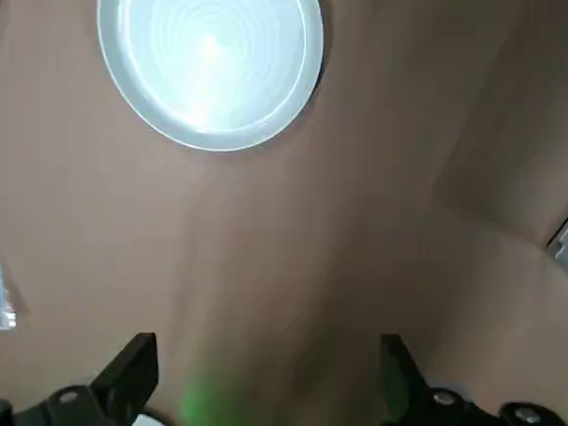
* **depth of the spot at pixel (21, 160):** 39.1 centimeters.
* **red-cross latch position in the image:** Not visible.
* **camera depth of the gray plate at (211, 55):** 32.9 centimeters.
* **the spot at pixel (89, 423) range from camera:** 8.1 centimeters.
